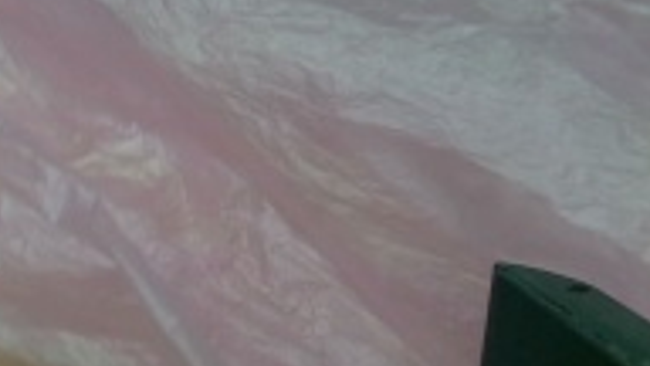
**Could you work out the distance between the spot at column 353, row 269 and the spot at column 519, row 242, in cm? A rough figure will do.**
About 3 centimeters.

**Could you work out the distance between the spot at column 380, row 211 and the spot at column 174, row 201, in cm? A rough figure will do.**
About 4 centimeters.

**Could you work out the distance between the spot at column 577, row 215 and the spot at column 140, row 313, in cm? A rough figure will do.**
About 8 centimeters.

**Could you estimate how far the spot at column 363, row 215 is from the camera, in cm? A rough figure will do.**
About 14 centimeters.

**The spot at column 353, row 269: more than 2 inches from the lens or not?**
Yes.

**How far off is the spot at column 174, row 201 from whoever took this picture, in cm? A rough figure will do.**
About 13 centimeters.

